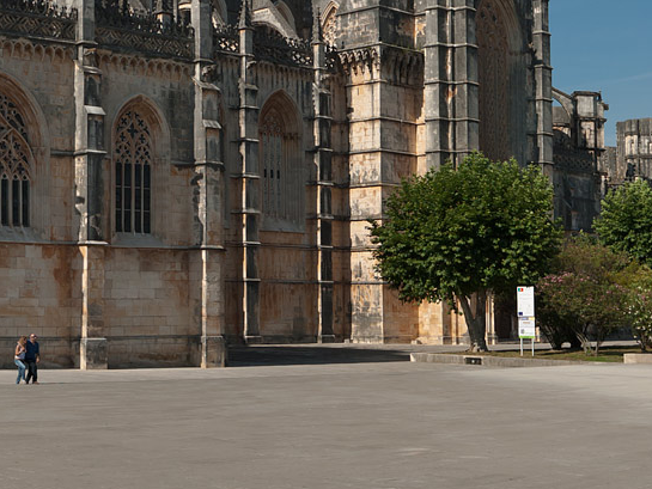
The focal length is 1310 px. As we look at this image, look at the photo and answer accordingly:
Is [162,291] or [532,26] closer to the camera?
[162,291]

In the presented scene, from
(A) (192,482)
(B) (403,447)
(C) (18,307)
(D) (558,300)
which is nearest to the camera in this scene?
(A) (192,482)

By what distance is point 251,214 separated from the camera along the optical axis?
183ft

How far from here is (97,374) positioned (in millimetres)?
37204

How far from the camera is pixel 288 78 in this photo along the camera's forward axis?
59.7 meters

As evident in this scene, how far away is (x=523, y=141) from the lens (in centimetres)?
7081

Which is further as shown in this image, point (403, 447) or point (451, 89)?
point (451, 89)

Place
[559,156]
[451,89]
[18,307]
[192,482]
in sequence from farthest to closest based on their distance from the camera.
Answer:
[559,156]
[451,89]
[18,307]
[192,482]

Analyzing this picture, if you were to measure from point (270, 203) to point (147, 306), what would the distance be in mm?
18824

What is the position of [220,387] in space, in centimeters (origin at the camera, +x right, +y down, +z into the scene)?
(-258, 350, 3208)

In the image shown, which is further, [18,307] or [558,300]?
[558,300]

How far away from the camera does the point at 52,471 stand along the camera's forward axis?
1587 centimetres

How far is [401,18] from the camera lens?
63720 millimetres

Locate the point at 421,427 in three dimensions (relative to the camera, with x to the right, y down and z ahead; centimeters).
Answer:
(157, 305, 2252)

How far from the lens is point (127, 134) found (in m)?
42.1

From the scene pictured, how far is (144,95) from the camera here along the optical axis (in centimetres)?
4205

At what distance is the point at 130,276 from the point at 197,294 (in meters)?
2.65

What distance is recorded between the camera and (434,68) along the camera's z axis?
63.6 meters

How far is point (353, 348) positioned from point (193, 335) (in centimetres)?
1457

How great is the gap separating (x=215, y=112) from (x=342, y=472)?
28342 millimetres

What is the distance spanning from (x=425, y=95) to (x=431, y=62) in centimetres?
157

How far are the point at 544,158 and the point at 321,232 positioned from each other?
16.2 meters

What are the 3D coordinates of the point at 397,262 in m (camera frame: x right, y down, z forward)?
(2.76, 0.68, 52.20)
